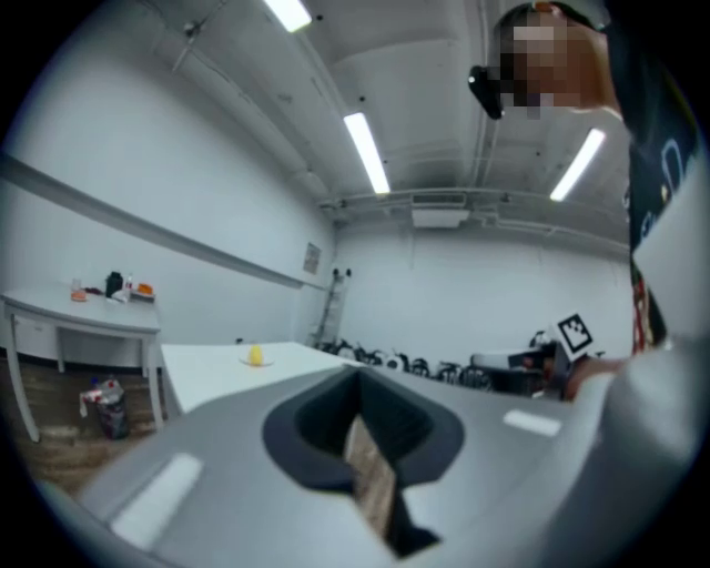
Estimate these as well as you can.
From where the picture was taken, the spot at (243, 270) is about 201.9cm away.
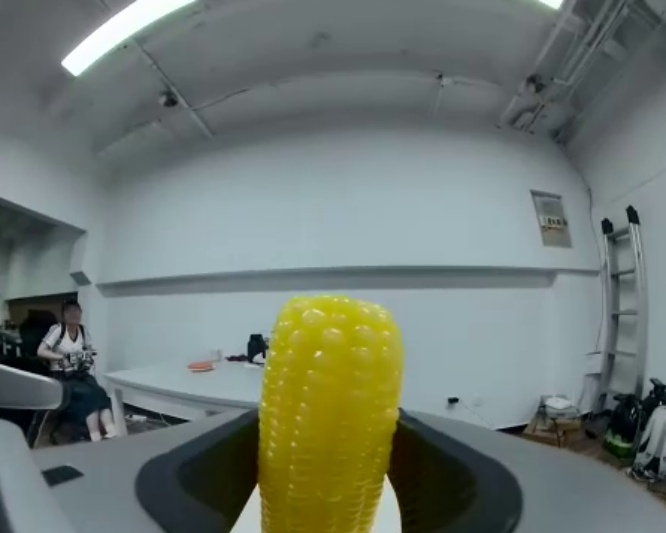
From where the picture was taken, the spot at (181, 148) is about 222.9cm away.
